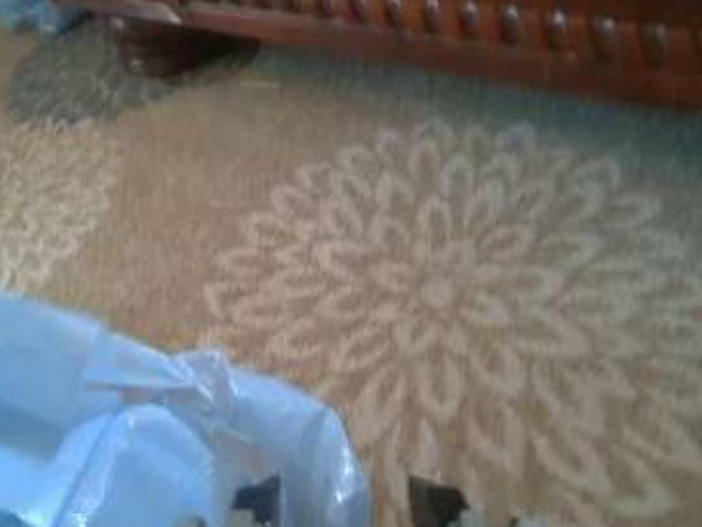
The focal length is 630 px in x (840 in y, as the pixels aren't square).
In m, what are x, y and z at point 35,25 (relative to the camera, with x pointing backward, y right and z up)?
(-1.070, -0.553, 0.312)

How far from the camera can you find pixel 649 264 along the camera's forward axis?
22.12 inches

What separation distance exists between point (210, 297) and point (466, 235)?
25.3 cm

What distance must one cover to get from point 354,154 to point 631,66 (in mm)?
292

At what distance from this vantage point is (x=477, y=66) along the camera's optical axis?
623 millimetres

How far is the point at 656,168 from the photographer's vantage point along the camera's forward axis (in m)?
0.639

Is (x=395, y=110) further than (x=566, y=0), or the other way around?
(x=395, y=110)

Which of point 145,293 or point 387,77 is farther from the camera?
point 387,77

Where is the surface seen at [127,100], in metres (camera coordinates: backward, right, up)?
(-0.876, -0.318, 0.173)

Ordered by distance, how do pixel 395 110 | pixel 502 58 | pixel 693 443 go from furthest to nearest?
pixel 395 110, pixel 502 58, pixel 693 443

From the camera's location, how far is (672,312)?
1.727 ft

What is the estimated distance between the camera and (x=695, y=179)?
2.039 feet

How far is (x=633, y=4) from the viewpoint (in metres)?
0.533

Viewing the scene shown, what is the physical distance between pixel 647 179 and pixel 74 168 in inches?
25.98

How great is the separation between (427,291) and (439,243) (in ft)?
0.172

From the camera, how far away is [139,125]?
0.829 m

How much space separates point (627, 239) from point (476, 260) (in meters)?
0.135

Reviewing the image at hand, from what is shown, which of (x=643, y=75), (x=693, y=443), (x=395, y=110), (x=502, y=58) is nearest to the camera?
(x=693, y=443)

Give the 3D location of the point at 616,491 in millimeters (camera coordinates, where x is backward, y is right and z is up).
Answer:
(-436, 181, -118)

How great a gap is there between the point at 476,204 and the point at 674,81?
0.187 metres

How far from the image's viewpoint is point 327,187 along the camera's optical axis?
691 mm

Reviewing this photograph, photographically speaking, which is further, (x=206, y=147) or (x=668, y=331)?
(x=206, y=147)

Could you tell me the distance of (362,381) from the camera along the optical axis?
521mm
